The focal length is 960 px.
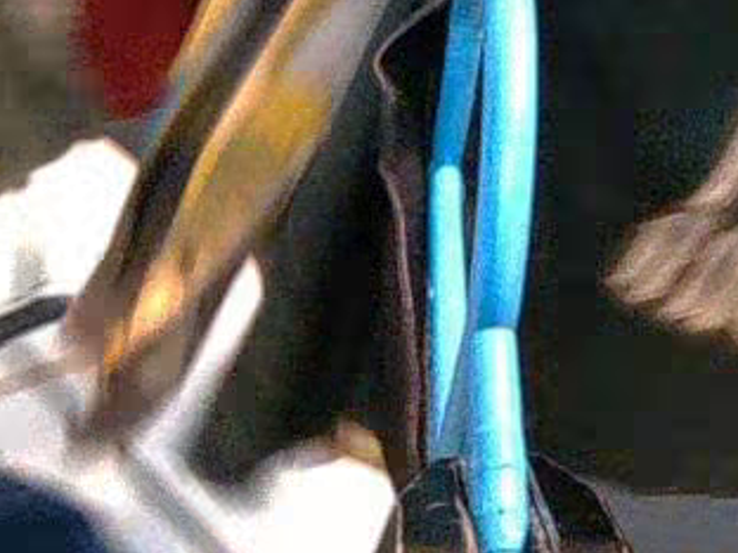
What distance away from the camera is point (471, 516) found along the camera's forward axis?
0.084 m

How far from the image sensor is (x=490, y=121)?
11.0 cm

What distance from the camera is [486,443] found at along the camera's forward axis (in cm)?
8.9

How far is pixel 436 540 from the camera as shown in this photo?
0.081 meters

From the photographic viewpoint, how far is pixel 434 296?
13.0cm
